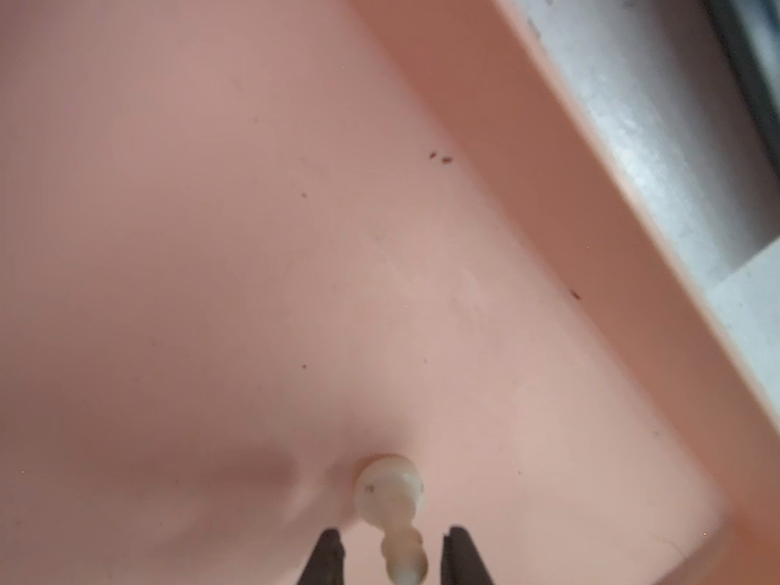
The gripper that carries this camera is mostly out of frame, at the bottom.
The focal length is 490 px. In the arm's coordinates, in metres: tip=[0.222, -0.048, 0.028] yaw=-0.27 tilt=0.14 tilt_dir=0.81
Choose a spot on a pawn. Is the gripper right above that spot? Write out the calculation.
Pawn: at (387, 485)
Spot straight below the gripper: (382, 571)
Gap right in the picture ≈ 0.001 m
Gap up in the picture ≈ 0.007 m
Picture right, in the arm's axes = (cos(yaw), sin(yaw)) = (cos(-0.27), sin(-0.27)) = (0.964, -0.267)
Picture up, in the arm's axes = (-sin(yaw), cos(yaw)) = (0.267, 0.964)
Move = gap right × picture right + gap up × picture up = 0.001 × (0.964, -0.267) + 0.007 × (0.267, 0.964) = (0.003, 0.006) m
New position = tip + move = (0.222, -0.048) + (0.003, 0.006) = (0.225, -0.042) m
Distance to move = √(0.003² + 0.006²) = 0.007 m
Lined up (within 0.02 m)? 0.007 < 0.02, so yes
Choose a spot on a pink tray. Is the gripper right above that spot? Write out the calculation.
Pink tray: at (165, 211)
Spot straight below the gripper: (382, 571)
Gap right in the picture ≈ -0.038 m
Gap up in the picture ≈ 0.063 m
Picture right, in the arm's axes = (cos(yaw), sin(yaw)) = (cos(-0.27), sin(-0.27)) = (0.964, -0.267)
Picture up, in the arm's axes = (-sin(yaw), cos(yaw)) = (0.267, 0.964)
Move = gap right × picture right + gap up × picture up = -0.038 × (0.964, -0.267) + 0.063 × (0.267, 0.964) = (-0.020, 0.071) m
New position = tip + move = (0.222, -0.048) + (-0.020, 0.071) = (0.202, 0.023) m
Distance to move = √((-0.020)² + 0.071²) = 0.074 m
Lined up (within 0.02 m)? 0.074 ≥ 0.02, so no
